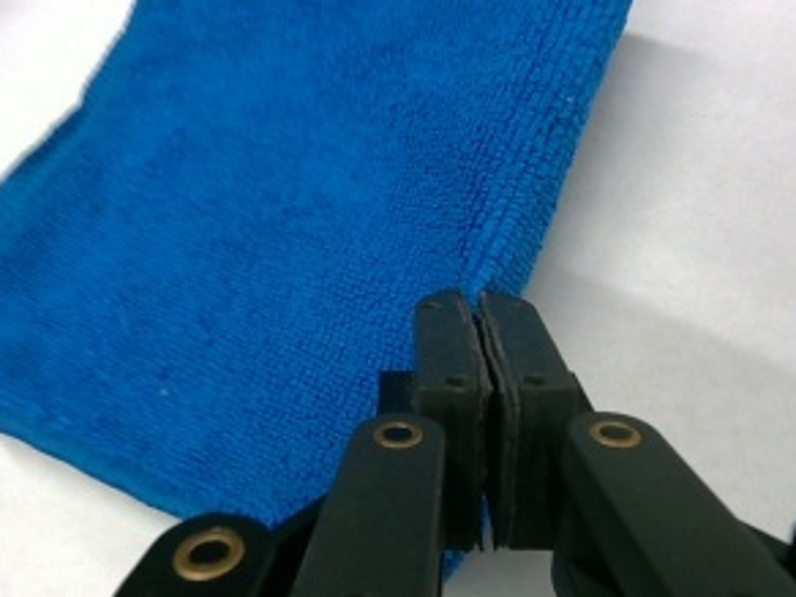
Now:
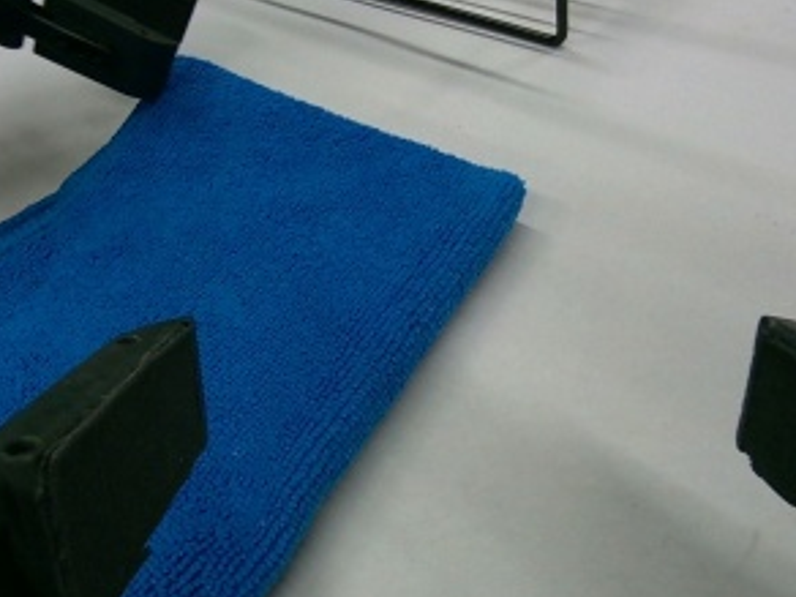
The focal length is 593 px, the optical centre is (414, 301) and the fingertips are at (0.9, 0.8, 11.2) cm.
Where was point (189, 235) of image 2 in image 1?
[258, 116]
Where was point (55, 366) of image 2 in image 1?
[158, 293]
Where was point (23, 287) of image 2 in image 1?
[84, 216]
